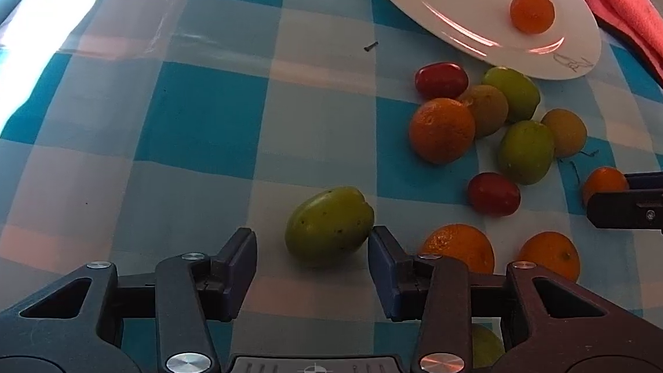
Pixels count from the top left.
The small orange located at (532, 13) is the destination. Which way should the pink towel located at (647, 17) be pushed: left or right?
a. right
b. left
b

The small orange located at (532, 13) remains still. In the picture, must the green fruit located at (328, 226) travel down or up to get to it?
a. up
b. down
a

Thinking about the green fruit located at (328, 226), would the white plate located at (478, 4) need to go farther away from the camera or closer to the camera to end up in the same spot?
a. closer
b. farther
a

in the photo, does the green fruit located at (328, 226) have to go down or up to get to the pink towel located at (647, 17)?
a. down
b. up
b

